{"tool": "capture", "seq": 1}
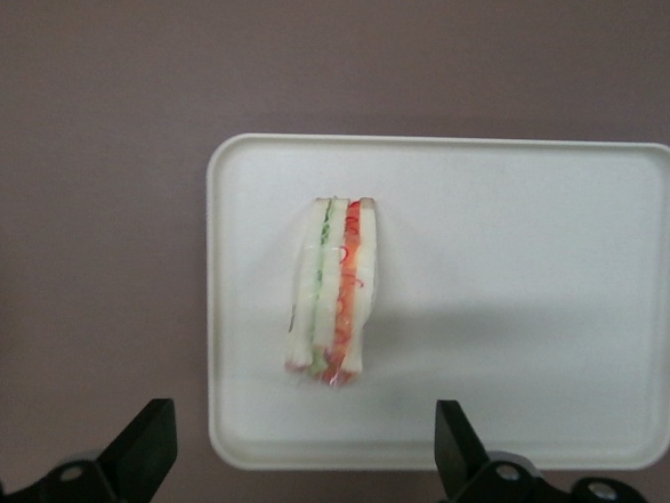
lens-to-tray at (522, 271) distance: 13.9 in
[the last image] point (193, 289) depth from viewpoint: 14.0 in
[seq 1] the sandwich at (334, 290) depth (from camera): 11.0 in
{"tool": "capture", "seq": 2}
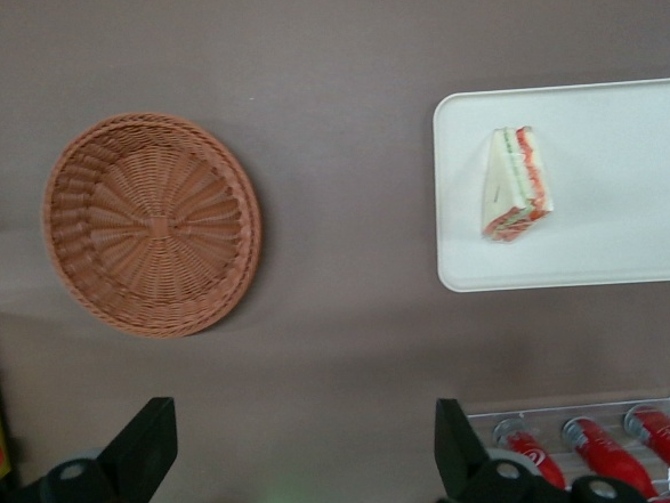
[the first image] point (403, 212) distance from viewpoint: 13.8 in
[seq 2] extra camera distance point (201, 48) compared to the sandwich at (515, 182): 3.1 in
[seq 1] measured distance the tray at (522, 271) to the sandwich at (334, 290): 6.7 in
